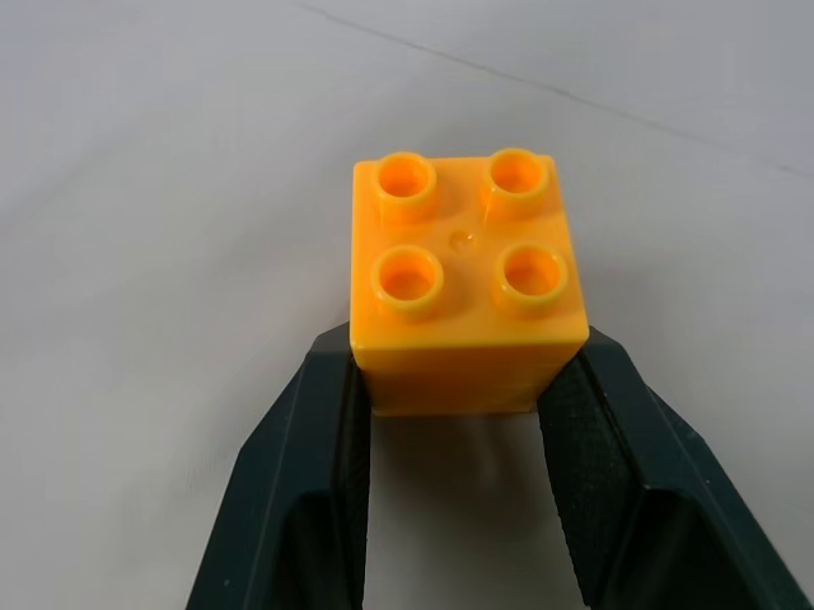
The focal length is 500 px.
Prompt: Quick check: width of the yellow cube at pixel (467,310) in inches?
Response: To grasp the yellow cube at pixel (467,310), the gripper must open about 1.3 inches.

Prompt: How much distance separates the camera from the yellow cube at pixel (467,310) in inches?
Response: The yellow cube at pixel (467,310) has a depth from the camera of 2.8 inches.

